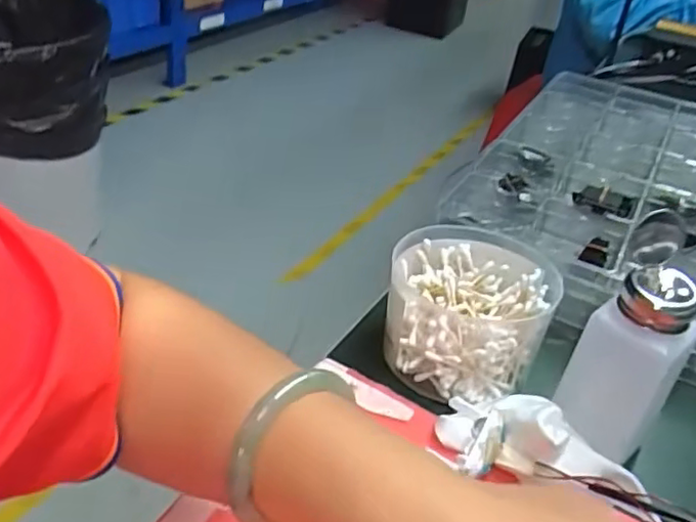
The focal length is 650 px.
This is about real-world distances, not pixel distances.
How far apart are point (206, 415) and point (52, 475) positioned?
0.062 metres

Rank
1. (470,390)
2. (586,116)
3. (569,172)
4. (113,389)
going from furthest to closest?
1. (586,116)
2. (569,172)
3. (470,390)
4. (113,389)

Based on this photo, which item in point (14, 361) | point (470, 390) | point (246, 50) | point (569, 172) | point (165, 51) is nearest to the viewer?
point (14, 361)

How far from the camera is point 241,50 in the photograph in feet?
8.153

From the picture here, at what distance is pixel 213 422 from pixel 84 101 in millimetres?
1246

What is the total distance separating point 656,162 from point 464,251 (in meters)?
0.308

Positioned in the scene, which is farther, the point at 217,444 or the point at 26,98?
the point at 26,98

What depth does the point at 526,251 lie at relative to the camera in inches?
19.40

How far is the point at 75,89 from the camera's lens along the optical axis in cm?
130.9

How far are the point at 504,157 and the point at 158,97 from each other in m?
1.918

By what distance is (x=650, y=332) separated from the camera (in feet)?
1.199

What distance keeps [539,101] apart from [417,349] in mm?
449

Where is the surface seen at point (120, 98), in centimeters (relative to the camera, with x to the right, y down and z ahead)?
(-81.6, -58.1, 233.1)

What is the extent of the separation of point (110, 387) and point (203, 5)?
88.71 inches

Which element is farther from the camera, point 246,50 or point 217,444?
point 246,50

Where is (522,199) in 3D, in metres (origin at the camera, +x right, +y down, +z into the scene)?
(0.161, -0.057, 0.601)

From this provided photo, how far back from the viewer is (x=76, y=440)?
0.822 feet

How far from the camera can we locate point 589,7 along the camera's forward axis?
4.037ft

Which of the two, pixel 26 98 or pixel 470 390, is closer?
pixel 470 390

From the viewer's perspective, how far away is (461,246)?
19.25 inches

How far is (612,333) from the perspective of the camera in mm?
378

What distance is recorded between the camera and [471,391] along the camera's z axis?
441 millimetres

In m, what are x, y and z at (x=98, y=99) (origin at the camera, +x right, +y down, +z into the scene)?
(-0.521, -0.337, 1.360)
